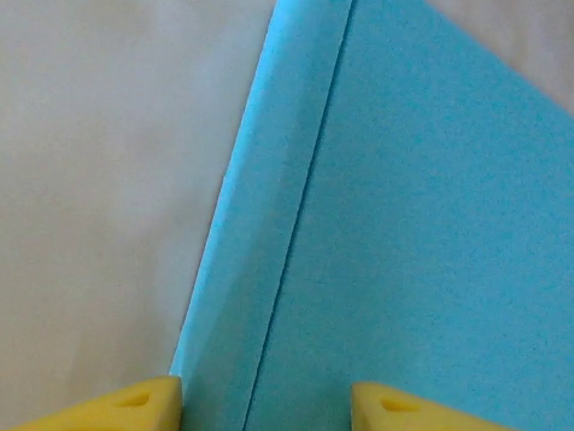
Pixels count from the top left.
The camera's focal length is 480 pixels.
> what depth is the sheet @ (427, 240) at
Give it in centimetres. Digits only.
10.5
> Need depth of the point at (148, 238) from the camera. Give it in centimetres. Digits only.
10.1
> Does the camera see the point at (39, 310) from a shorter distance than the point at (479, 188)? Return a boolean.
True
> At what distance from the camera does the point at (116, 242) appear? Give it in centimetres. Digits only.
9.7
